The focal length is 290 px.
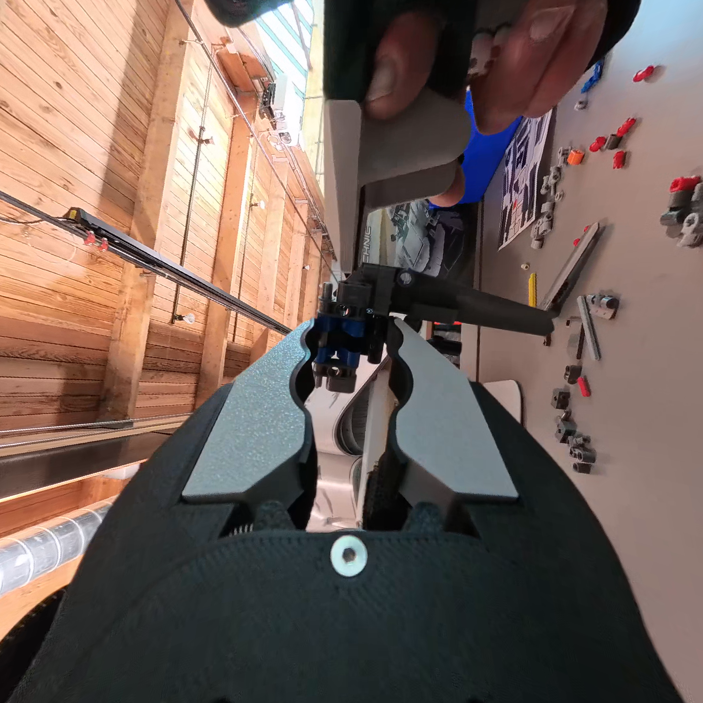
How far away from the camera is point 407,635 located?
0.04 m

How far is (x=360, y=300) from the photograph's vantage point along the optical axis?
0.13 metres

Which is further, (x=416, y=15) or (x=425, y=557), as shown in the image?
(x=416, y=15)

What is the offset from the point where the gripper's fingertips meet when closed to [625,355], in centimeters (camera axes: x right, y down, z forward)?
(17.5, 1.8, 3.7)

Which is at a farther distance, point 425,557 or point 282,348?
point 282,348

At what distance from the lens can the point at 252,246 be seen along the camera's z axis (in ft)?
16.27

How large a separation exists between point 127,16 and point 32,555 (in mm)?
4158

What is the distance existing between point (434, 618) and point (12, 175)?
3132 millimetres

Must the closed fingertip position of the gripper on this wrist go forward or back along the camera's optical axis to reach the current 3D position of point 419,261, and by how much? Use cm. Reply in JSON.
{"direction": "forward", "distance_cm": 48.9}

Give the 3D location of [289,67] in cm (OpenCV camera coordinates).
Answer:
(-105.1, -480.2, 499.5)

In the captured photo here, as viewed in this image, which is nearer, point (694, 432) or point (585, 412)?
point (694, 432)

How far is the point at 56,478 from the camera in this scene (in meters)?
1.36

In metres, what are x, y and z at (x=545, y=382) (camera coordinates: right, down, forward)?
(0.191, 0.030, 0.290)

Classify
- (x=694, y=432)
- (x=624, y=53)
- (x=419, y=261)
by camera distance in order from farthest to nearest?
1. (x=419, y=261)
2. (x=624, y=53)
3. (x=694, y=432)

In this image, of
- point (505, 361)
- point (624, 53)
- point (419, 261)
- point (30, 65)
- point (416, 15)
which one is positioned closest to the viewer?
point (416, 15)

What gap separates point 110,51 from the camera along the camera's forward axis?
8.171 feet

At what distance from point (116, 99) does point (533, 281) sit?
3812mm

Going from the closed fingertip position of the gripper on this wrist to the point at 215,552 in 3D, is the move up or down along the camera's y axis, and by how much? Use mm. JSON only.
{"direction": "down", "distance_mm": 49}

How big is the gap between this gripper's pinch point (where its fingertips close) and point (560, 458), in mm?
235

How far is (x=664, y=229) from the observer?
0.545ft

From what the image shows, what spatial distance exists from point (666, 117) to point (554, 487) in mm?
239

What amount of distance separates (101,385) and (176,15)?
3.77 metres

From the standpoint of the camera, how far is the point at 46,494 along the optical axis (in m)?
2.19

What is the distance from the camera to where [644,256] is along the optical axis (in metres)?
0.18

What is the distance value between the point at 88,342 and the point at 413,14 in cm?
323.0

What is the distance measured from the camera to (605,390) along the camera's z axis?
0.20 meters

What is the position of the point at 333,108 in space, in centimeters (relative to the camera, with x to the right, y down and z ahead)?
(-0.7, -9.2, 11.2)
